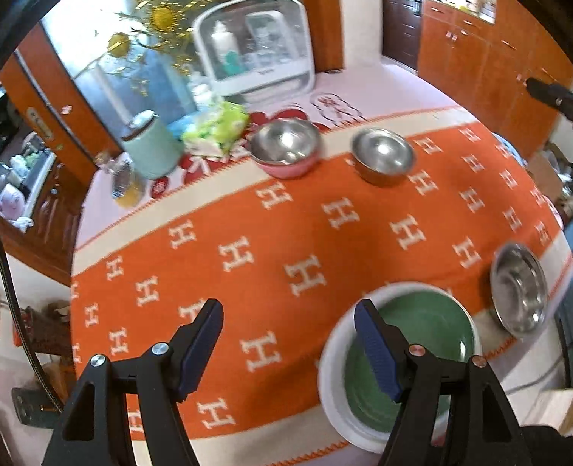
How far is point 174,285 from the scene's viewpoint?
329 mm

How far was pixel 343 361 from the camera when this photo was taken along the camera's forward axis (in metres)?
0.229

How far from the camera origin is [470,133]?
405 mm

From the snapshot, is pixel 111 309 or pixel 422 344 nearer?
pixel 422 344

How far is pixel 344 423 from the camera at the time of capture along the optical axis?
0.619 feet

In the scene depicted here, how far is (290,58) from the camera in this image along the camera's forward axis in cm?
43.9

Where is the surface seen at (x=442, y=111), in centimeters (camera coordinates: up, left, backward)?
(32.7, -41.0, -45.2)

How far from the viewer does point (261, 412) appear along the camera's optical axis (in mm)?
225

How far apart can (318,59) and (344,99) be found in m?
0.218

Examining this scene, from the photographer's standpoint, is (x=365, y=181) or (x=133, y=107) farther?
(x=133, y=107)

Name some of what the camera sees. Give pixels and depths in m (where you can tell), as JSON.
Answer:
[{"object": "white plate", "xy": [333, 381], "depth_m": 0.221}, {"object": "wide steel bowl", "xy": [518, 285]}, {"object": "green plate", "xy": [431, 321], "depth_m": 0.227}]

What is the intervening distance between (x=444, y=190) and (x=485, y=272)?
16.0 centimetres

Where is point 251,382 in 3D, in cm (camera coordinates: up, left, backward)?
(-18.7, 4.4, -24.6)

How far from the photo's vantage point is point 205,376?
25.6cm

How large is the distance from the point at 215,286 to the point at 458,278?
35.6 cm

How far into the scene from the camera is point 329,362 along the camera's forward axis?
0.764ft

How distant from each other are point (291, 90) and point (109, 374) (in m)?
0.634

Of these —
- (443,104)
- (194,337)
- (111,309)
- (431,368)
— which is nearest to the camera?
(431,368)
